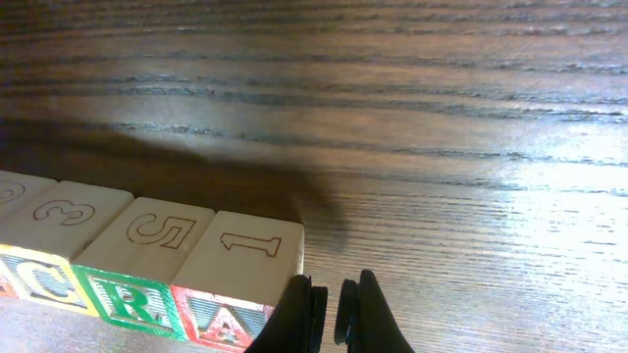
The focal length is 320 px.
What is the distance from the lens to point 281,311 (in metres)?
0.069

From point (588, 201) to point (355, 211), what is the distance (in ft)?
0.195

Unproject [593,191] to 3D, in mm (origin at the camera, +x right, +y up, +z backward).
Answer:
(70, -4, -78)

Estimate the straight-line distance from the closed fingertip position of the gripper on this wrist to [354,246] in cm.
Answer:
2.1

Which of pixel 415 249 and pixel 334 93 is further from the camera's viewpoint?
pixel 415 249

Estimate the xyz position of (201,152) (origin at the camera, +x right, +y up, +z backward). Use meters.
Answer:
(-0.033, 0.007, -0.095)

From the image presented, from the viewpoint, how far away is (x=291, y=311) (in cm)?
6.9

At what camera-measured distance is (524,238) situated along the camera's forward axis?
0.297ft

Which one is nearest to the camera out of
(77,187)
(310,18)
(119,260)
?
(310,18)

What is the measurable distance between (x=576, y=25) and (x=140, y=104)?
0.342 ft

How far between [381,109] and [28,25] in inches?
3.71

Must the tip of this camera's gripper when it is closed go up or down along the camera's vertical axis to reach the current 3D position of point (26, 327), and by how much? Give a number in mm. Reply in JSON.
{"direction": "down", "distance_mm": 65}

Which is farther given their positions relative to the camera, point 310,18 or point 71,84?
point 71,84

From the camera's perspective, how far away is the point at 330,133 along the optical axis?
8.4 centimetres

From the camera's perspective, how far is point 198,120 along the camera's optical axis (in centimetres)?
8.9

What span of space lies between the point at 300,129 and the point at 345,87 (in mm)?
17

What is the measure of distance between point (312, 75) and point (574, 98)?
0.057m

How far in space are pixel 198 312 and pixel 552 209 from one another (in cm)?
10.0

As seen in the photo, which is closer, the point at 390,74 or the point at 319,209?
the point at 390,74

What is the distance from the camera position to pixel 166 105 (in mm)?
89

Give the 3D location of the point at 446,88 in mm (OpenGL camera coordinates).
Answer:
(31, 20, -72)

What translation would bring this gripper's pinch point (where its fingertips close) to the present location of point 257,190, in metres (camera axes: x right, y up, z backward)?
(-0.017, 0.030, -0.005)

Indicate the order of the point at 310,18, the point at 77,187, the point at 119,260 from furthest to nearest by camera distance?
the point at 77,187 → the point at 119,260 → the point at 310,18

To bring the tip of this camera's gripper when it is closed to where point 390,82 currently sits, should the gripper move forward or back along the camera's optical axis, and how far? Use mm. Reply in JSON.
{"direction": "back", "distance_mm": 21}

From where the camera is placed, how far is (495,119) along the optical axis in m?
0.073

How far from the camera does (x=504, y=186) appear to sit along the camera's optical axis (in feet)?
0.271

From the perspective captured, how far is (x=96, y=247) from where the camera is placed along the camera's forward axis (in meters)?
0.093
